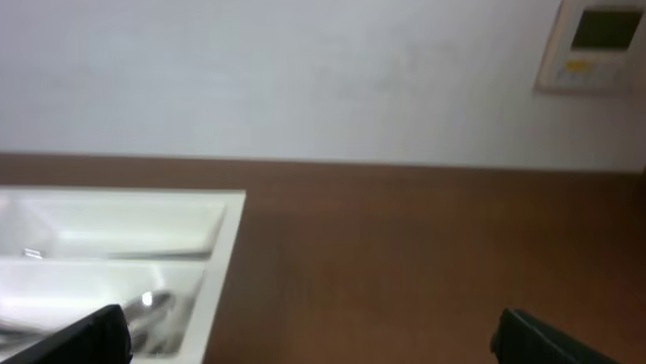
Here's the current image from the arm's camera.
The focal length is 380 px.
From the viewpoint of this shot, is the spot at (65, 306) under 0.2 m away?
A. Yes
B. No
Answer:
B
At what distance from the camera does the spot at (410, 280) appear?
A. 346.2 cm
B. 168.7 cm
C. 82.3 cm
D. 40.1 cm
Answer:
D
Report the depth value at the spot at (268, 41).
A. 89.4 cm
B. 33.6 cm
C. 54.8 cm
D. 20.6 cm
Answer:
C
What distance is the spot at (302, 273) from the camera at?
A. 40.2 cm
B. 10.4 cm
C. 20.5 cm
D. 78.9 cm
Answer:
A
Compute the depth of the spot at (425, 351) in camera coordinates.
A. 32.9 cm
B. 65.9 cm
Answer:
A
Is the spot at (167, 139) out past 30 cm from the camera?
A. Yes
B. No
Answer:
A
